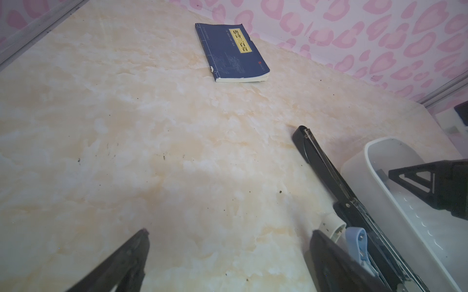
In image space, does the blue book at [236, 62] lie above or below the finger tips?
Above
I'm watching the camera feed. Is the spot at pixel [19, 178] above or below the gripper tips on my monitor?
Above
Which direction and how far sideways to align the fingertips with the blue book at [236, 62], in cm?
Right 2.5 cm
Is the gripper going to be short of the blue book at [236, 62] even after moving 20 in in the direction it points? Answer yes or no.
No
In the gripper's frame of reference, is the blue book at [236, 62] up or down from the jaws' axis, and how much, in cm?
Up 7.9 cm
